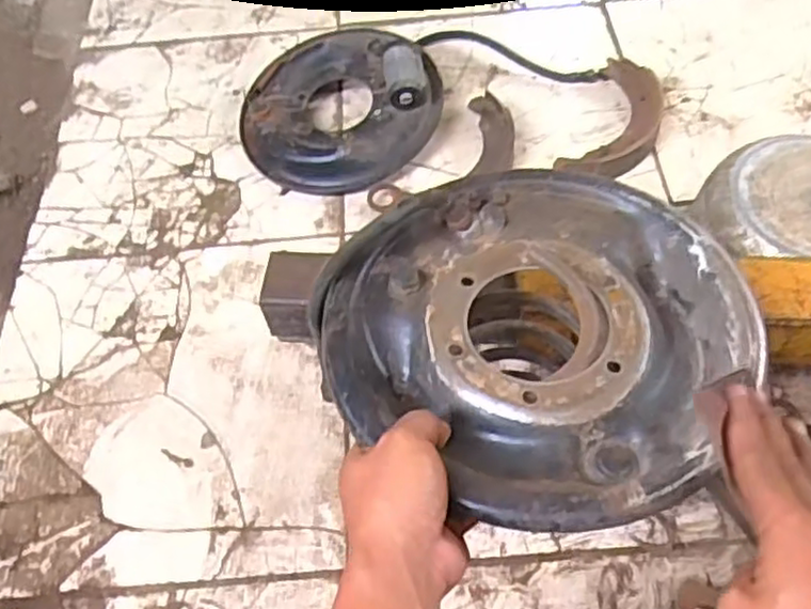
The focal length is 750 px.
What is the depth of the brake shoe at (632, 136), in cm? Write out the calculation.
Edges: (648, 68), (593, 174)
True size across the line of sight ≈ 15.4 cm
Size in pixels = sqrt((648 - 593)^2 + (174 - 68)^2) = 119 px
Distance = focal length * true size / size in pixels = 750 * 15.4 / 119 = 97.1 cm
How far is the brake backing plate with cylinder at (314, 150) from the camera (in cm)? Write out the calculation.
Edges: (240, 111), (441, 111)
True size across the line of sight ≈ 26.4 cm
Size in pixels = 441 - 240 = 201 px
Distance = focal length * true size / size in pixels = 750 * 26.4 / 201 = 98.5 cm
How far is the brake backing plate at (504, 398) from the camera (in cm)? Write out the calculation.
Edges: (318, 350), (768, 350)
True size across the line of sight ≈ 28.8 cm
Size in pixels = 768 - 318 = 450 px
Distance = focal length * true size / size in pixels = 750 * 28.8 / 450 = 48.0 cm
